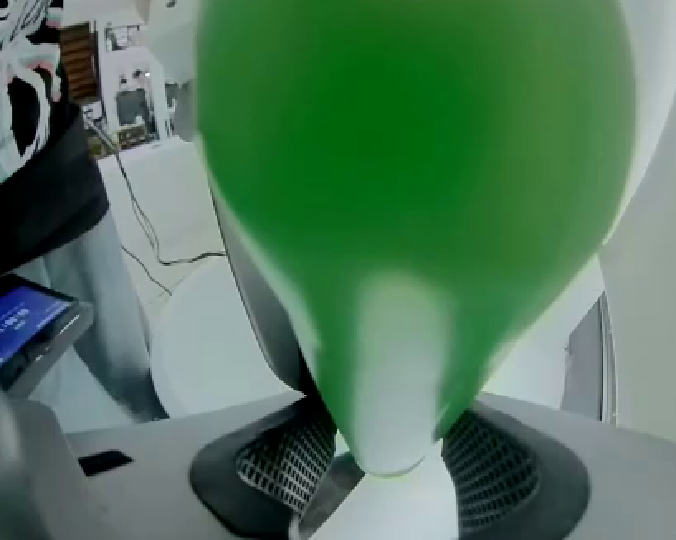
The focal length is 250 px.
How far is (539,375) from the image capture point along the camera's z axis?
0.45 metres

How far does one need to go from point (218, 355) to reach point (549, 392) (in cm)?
74.6

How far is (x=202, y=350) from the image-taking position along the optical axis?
1.734ft

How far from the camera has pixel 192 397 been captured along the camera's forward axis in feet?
1.55

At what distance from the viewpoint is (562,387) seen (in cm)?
40.9

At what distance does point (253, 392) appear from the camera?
474 millimetres

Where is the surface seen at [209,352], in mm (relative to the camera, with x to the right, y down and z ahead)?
(-287, 180, 527)

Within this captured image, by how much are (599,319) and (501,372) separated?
0.38 m

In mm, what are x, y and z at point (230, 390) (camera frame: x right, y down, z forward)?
(-223, 242, 478)

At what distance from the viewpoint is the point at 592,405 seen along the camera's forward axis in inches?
12.75

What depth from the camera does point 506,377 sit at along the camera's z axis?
1.560ft

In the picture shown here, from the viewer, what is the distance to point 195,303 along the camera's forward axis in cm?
59.7

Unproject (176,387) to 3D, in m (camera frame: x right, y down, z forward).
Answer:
(-0.353, 0.247, 0.482)

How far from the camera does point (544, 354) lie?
49.2 cm
